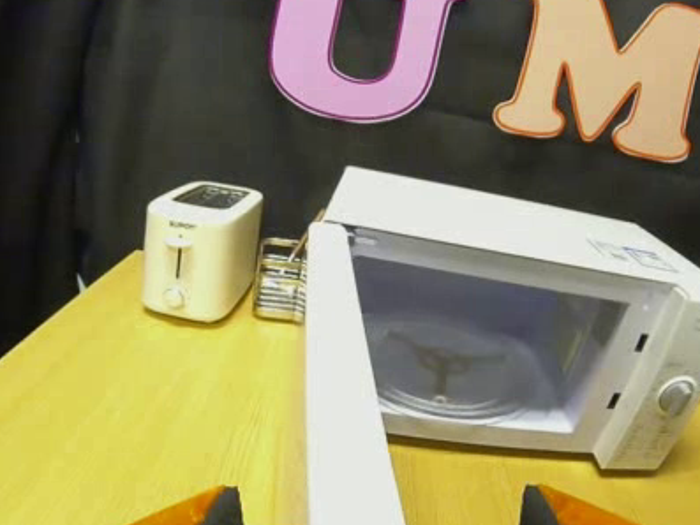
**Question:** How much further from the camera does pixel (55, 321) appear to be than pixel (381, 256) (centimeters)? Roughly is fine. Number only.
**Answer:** 18

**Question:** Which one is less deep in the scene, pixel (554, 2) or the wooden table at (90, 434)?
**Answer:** wooden table at (90, 434)

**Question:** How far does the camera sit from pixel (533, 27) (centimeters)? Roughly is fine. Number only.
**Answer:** 74

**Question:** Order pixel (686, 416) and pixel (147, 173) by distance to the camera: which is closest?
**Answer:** pixel (686, 416)

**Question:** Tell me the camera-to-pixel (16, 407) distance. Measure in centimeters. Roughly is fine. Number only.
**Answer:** 46

